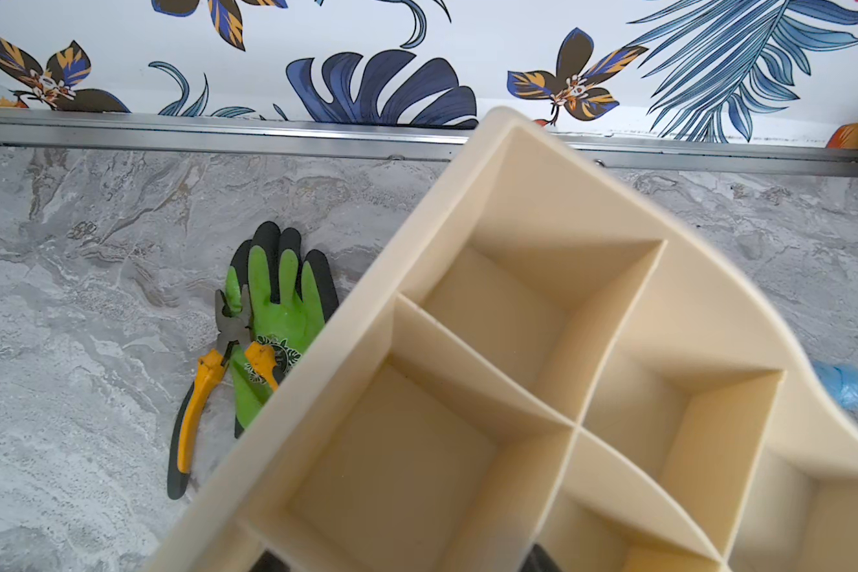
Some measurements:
Please estimate how far the green work glove at pixel <276, 321> lies ahead of the gripper tips along its pointing axis.
Answer: approximately 26.8 centimetres
Work out how far left or right the green work glove at pixel <276, 321> is from the claw.
Answer: left by 10.8 centimetres
